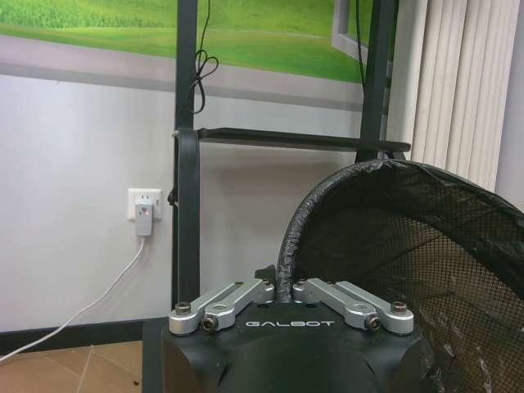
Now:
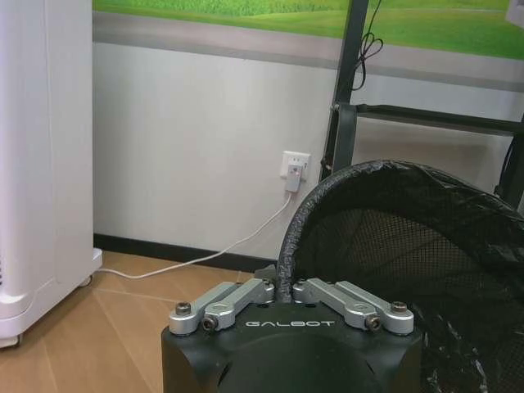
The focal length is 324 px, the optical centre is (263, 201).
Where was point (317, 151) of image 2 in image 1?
[168, 184]
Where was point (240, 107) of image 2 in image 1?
[62, 141]
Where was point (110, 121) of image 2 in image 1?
out of view
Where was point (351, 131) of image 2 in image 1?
[195, 159]
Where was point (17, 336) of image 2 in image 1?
out of view
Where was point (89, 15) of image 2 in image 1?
out of view
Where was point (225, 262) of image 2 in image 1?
[71, 338]
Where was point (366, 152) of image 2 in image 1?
[223, 181]
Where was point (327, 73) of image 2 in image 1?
[166, 96]
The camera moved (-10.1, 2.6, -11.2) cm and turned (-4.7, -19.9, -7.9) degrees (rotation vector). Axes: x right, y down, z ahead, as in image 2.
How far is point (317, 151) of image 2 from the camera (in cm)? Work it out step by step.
In image 1: (168, 184)
Lens distortion: small
With the camera's turn undone = (168, 184) rotated by (4.7, 19.9, 7.9) degrees = (287, 153)
Disparity in x = 287 - 317 = -30 px
Pixels from centre = 287 - 263 = 24 px
Depth = (focal length · move right - pixels from centre · move ahead) / disparity = (324 · (-10.1) - 24 · (-11.2)) / (-30) = (-3272.4 - (-268.8)) / (-30) = -3003.6 / (-30) = 100.1 cm
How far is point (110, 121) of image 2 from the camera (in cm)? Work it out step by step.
In image 1: out of view, so can't triangulate
Depth by eye ≈ 103.3 cm
